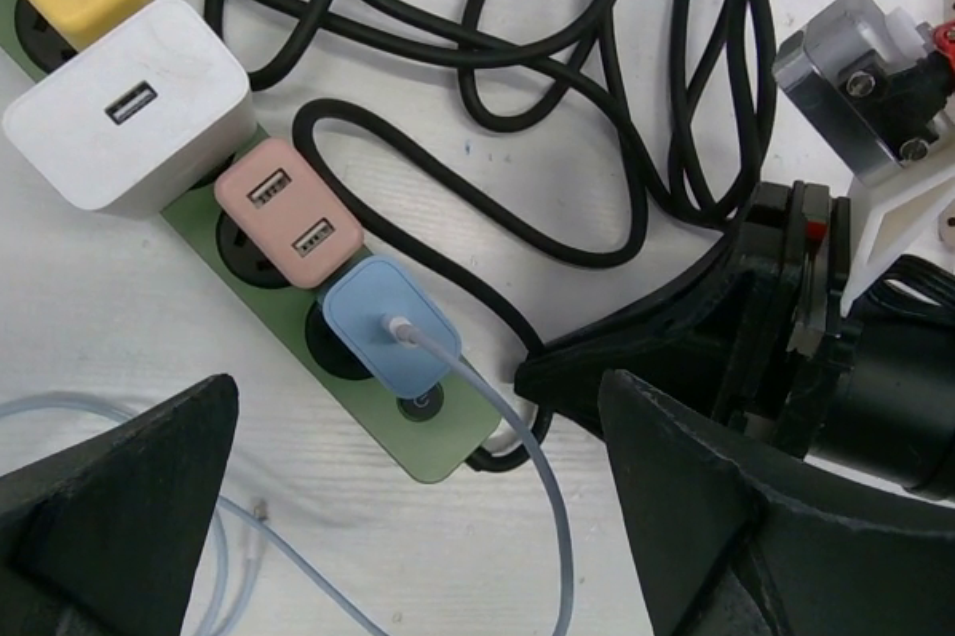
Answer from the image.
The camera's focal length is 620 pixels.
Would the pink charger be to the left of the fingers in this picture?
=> yes
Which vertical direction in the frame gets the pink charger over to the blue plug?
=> down
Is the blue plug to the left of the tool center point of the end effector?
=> yes
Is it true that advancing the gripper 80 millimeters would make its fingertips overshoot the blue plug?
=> yes
